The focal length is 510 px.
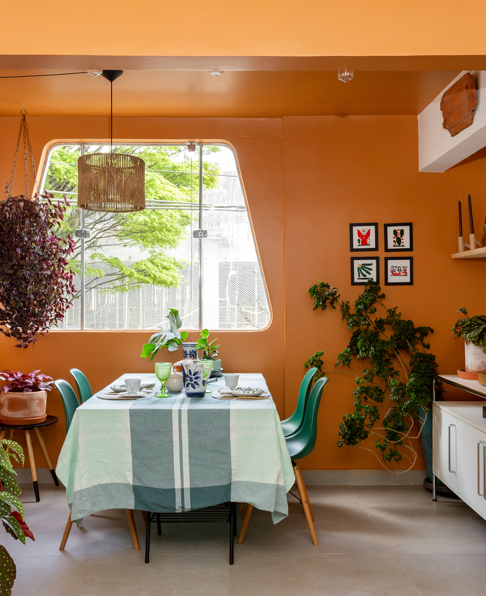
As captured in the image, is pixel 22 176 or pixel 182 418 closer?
pixel 182 418

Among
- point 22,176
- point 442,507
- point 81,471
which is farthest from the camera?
point 22,176

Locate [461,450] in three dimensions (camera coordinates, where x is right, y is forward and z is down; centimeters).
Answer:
(144, 337, 100)

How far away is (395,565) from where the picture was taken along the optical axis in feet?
9.22

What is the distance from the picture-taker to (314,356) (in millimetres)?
4145

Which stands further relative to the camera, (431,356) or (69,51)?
(431,356)

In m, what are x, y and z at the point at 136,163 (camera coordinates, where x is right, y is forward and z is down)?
(-0.72, 3.44, -0.90)

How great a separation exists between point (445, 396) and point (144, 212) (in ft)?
9.78

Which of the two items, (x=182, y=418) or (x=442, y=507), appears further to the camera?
(x=442, y=507)

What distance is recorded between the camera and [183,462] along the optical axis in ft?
9.15

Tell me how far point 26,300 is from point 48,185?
1237mm

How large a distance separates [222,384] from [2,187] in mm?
2576

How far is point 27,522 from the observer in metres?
3.41

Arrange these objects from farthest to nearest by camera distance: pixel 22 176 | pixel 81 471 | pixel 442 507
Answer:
pixel 22 176 → pixel 442 507 → pixel 81 471

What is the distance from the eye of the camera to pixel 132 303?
4469 millimetres

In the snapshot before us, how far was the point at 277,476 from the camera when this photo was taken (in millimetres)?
2770

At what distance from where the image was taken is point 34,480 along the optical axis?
3.84m

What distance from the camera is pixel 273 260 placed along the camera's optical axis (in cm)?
437

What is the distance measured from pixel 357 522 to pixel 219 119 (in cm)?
333

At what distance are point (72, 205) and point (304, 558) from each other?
3.36 metres

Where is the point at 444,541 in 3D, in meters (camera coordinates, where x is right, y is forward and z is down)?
(1.23, 3.12, 1.48)

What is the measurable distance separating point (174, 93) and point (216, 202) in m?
1.00

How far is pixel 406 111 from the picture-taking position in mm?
4195
